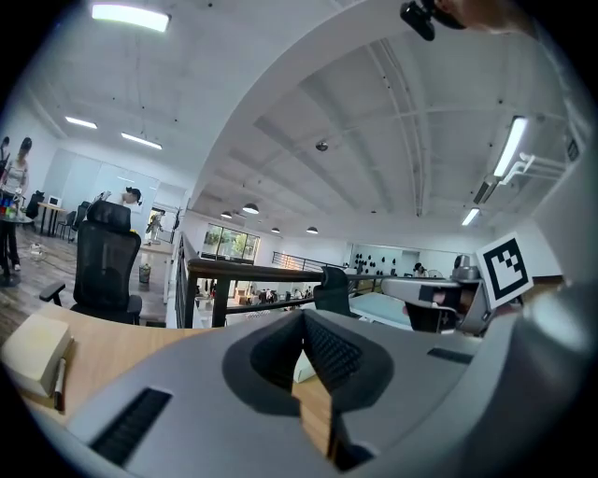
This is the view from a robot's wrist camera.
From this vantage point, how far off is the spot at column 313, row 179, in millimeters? 4265
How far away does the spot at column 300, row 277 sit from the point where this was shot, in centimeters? 93.8
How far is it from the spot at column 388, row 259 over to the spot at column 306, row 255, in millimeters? 3612
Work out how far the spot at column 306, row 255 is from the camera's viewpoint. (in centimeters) 633.3
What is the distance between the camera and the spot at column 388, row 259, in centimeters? 537.0
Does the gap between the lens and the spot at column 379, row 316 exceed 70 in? no
